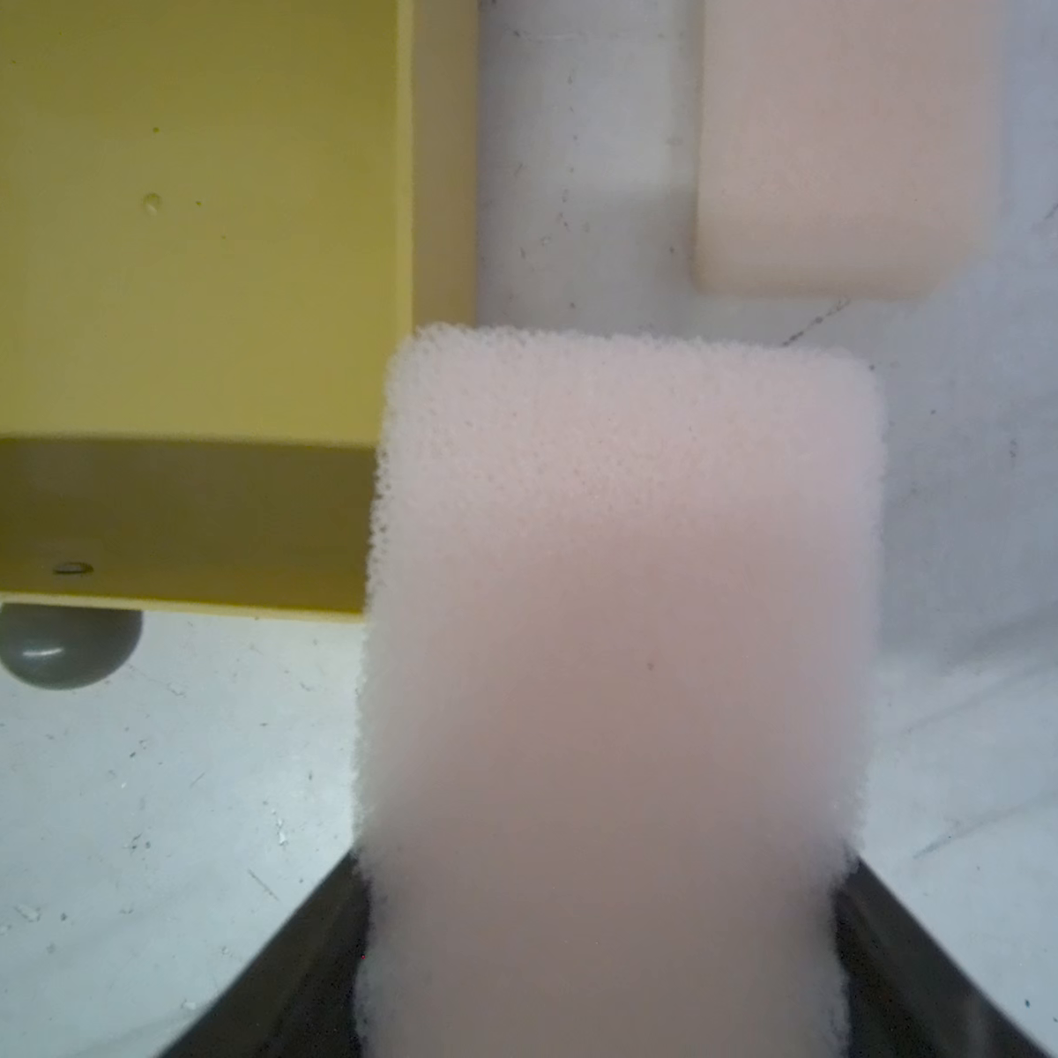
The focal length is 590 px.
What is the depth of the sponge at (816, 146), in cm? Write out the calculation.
Actual span ≈ 8.2 cm
Opposite edges: (700, 145), (996, 150)
Apparent span = sqrt((996 - 700)^2 + (150 - 145)^2) = 296 px
Depth = focal length * actual span / apparent span = 590 * 8.2 / 296 = 16.3 cm
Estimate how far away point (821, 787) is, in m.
0.076
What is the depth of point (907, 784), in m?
0.168
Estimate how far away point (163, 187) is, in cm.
17.4
